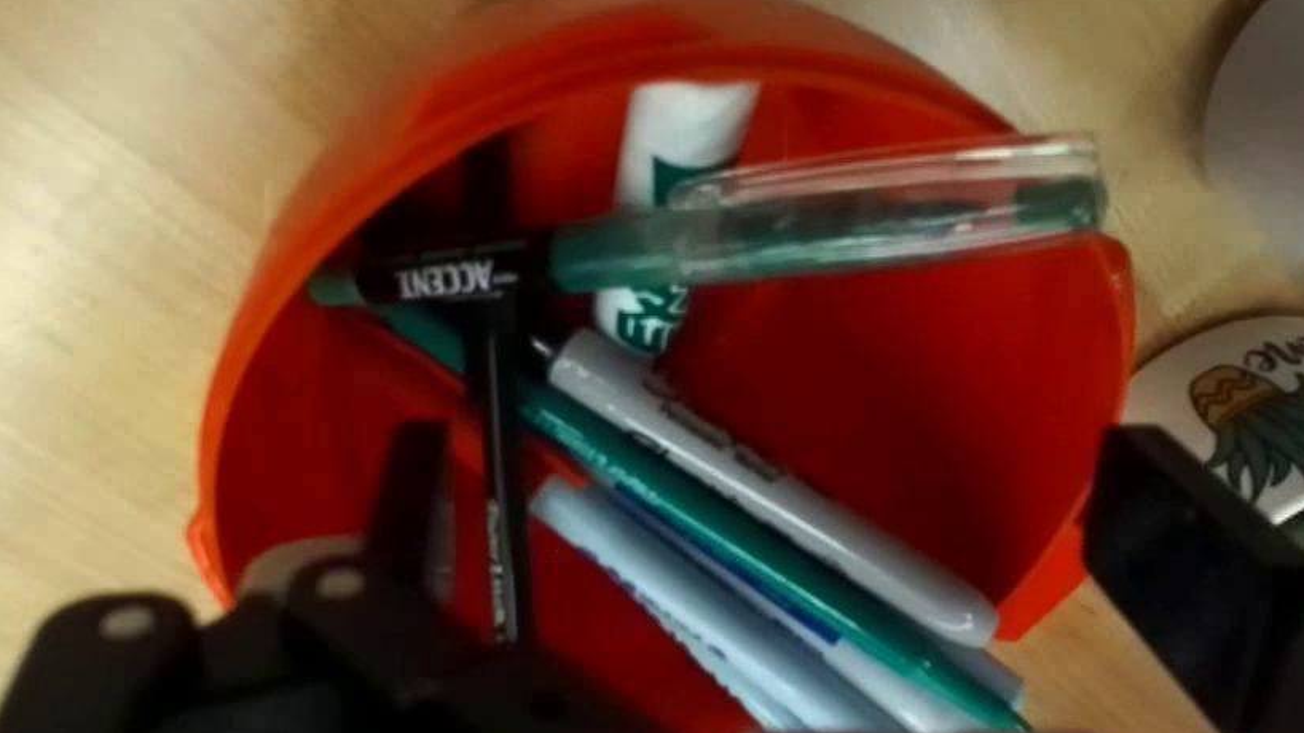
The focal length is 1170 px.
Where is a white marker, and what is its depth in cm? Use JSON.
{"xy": [603, 375], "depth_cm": 19.3}
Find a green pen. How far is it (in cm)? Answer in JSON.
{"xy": [617, 458], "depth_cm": 19.2}
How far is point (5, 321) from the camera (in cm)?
23.7
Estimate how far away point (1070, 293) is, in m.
0.173
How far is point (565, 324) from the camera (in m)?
0.205
